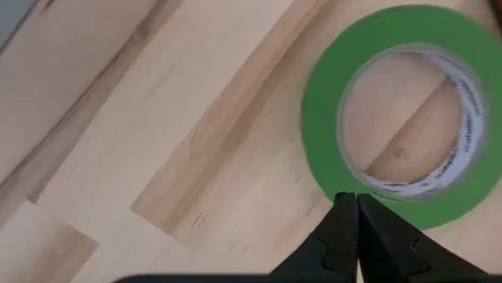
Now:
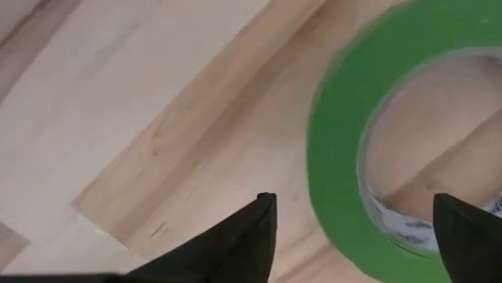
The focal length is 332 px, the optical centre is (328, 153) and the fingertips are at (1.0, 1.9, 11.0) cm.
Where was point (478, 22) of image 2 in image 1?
[398, 29]
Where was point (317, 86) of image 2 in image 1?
[302, 92]
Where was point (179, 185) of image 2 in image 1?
[210, 181]
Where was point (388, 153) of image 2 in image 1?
[361, 133]
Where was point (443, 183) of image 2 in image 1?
[407, 150]
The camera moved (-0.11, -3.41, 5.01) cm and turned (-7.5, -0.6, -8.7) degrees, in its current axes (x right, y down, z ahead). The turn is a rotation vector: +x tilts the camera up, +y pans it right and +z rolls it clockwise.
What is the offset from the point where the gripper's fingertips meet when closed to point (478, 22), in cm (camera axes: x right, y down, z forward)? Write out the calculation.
In image 1: (398, 29)
Lens distortion: small
Without the rotation = (398, 29) rotated by (7.5, 0.6, 8.7) degrees = (428, -10)
Parallax in x = 428 − 478 = -50 px
Pixels from centre = 428 − 328 = 100 px
Depth = (focal length × move right − pixels from centre × move ahead) / parallax = (332 × (-0.11) − 100 × 5.01) / (-50) = (-36.52 − 501) / (-50) = -537.52 / (-50) = 10.8 cm
Right of the camera = (x − centre x) × depth / focal length = (478 − 328) × 10.8 / 332 = 4.9 cm
Down from the camera = (y − centre y) × depth / focal length = (22 − 153) × 10.8 / 332 = -4.3 cm
From the fingertips = (right, down, depth) − fingertips = (4.9, -4.3, 10.8) − (1.0, 1.9, 11.0) = (3.9, -6.2, -0.2) cm
Between the fingers? no
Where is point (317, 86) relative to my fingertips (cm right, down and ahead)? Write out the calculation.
In image 1: (302, 92)
Lens distortion: small
Without the rotation = (302, 92) rotated by (7.5, 0.6, 8.7) degrees = (318, 43)
Parallax in y = 43 − 86 = -43 px
Pixels from centre = 43 − 153 = -110 px
Depth = (focal length × move down − pixels from centre × move ahead) / parallax = (332 × (-3.41) − (-110) × 5.01) / (-43) = (-1132.12 − (-551.1)) / (-43) = -581.02 / (-43) = 13.5 cm
Right of the camera = (x − centre x) × depth / focal length = (317 − 328) × 13.5 / 332 = -0.4 cm
Down from the camera = (y − centre y) × depth / focal length = (86 − 153) × 13.5 / 332 = -2.7 cm
From the fingertips = (right, down, depth) − fingertips = (-0.4, -2.7, 13.5) − (1.0, 1.9, 11.0) = (-1.4, -4.6, 2.5) cm
Between the fingers? no
